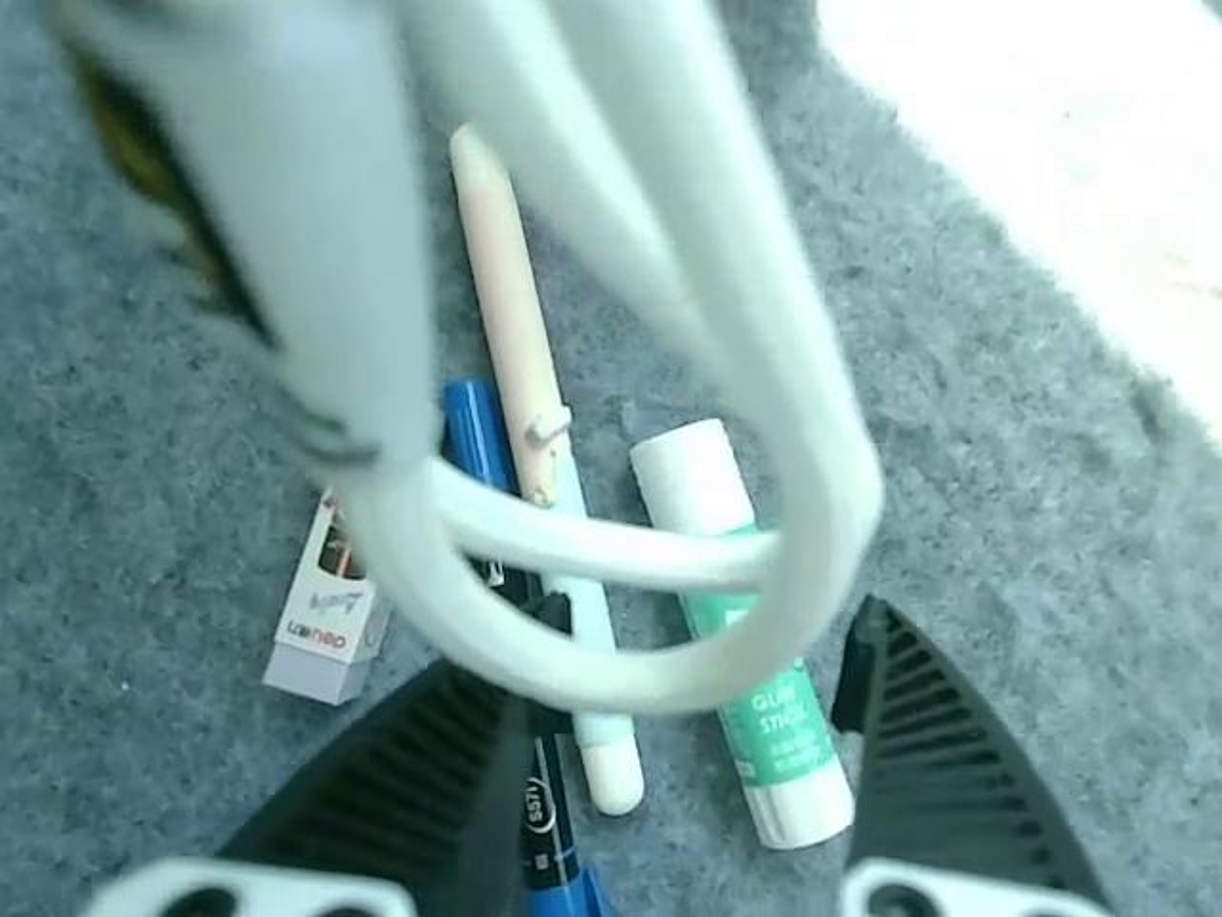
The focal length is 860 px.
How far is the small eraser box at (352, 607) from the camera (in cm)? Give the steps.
Actual span ≈ 1.9 cm
Edges: (291, 587), (387, 619)
Span in the image = √((387 - 291)² + (619 - 587)²) = 101 px
Depth = focal length × actual span / span in the image = 860 × 1.9 / 101 = 16.2 cm
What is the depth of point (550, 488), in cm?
17.1
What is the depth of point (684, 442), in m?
0.16
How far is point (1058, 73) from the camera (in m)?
0.19
